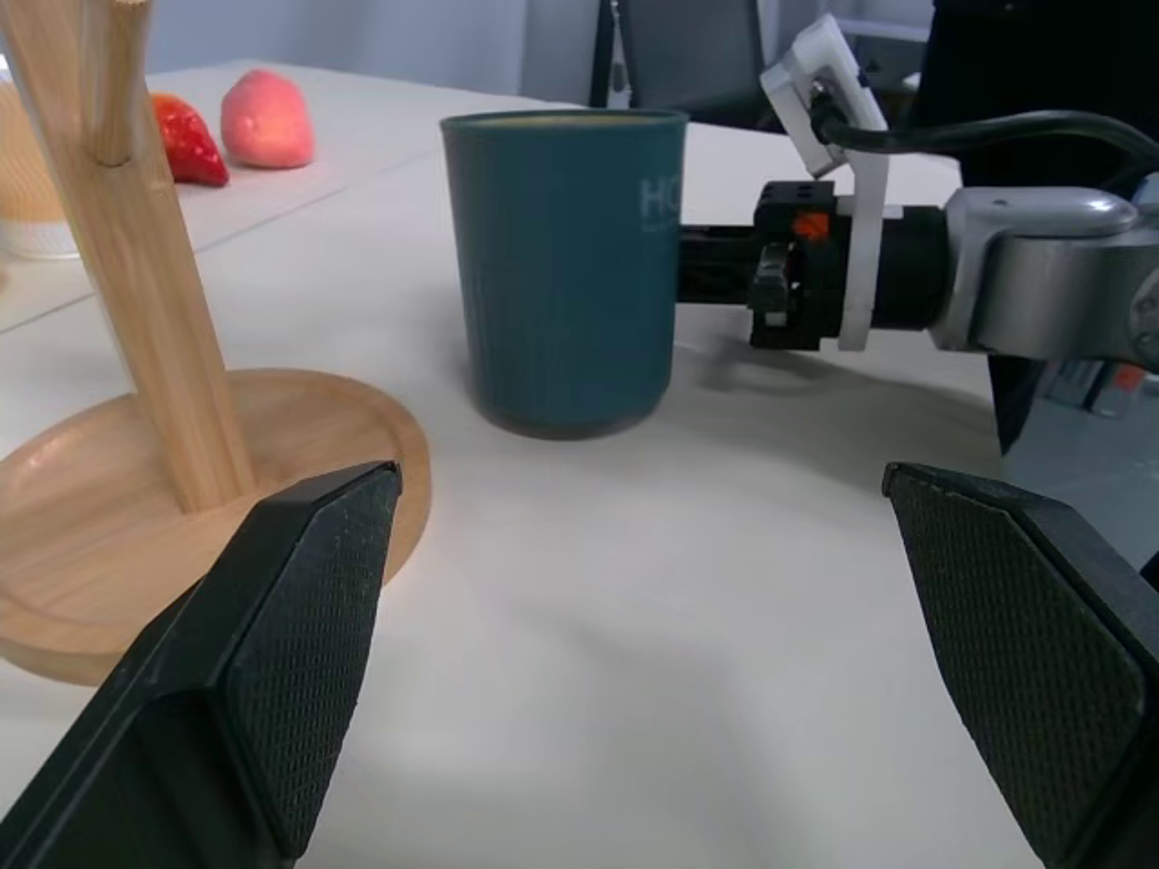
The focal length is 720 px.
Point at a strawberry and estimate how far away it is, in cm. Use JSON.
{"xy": [187, 140], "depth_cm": 44.8}
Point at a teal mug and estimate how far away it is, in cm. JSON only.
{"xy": [565, 272], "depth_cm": 22.1}
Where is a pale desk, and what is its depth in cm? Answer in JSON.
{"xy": [725, 616], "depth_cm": 19.3}
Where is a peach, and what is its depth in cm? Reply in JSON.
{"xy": [268, 122], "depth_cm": 48.6}
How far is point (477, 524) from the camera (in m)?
0.219
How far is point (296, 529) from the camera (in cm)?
7.2
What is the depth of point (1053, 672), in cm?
6.7
